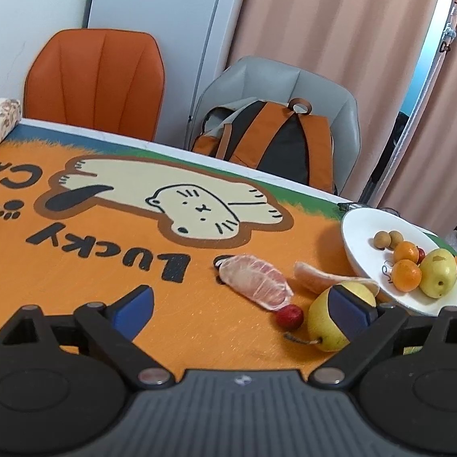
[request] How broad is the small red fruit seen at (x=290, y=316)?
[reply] About 2.7 centimetres.
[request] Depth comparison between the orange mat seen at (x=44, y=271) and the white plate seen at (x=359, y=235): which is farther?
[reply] The white plate.
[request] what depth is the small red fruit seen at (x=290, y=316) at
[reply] About 26.3 centimetres.
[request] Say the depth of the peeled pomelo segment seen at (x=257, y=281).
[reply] About 28.9 centimetres.
